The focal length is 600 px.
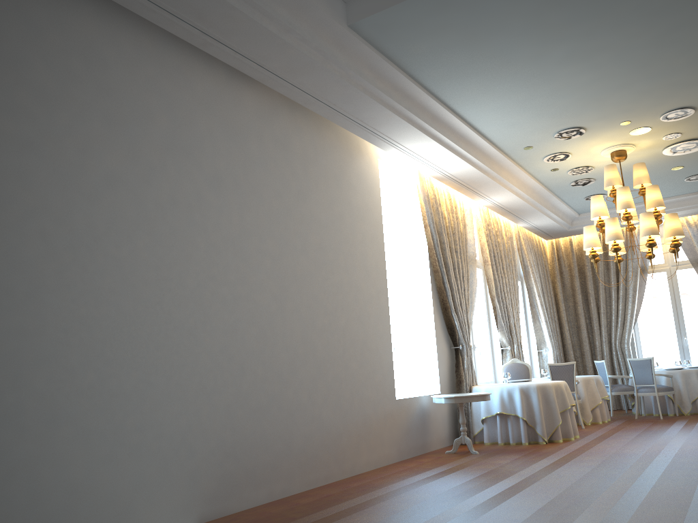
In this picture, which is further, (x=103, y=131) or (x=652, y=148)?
(x=652, y=148)

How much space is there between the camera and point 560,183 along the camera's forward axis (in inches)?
435

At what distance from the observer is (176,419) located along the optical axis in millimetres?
4839

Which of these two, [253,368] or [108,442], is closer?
[108,442]

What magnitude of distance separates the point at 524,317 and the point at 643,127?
5.89m

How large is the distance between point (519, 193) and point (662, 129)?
8.56 ft

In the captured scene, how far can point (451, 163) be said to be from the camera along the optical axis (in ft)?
28.9

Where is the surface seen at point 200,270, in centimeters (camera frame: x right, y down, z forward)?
(-131, 7, 530)

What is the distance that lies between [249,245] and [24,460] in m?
2.74

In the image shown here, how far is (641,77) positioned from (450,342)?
15.1 feet

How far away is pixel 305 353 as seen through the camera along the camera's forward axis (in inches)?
251

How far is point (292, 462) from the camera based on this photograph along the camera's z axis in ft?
19.5

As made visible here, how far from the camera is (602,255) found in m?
14.0

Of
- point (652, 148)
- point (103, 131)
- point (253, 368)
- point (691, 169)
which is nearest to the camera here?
point (103, 131)

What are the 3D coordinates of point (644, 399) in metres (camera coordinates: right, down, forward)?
(5.78, 2.70, 11.83)

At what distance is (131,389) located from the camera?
4.53 metres

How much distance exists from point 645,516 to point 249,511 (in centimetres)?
314

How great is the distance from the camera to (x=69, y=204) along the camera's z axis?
4.34m

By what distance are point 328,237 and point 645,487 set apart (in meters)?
4.04

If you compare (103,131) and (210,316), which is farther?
(210,316)

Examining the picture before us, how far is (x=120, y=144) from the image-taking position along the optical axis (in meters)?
4.79

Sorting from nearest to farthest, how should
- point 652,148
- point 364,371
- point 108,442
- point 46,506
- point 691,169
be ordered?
point 46,506 → point 108,442 → point 364,371 → point 652,148 → point 691,169

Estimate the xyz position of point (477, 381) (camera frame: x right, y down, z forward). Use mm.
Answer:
(2267, 2123, 10666)
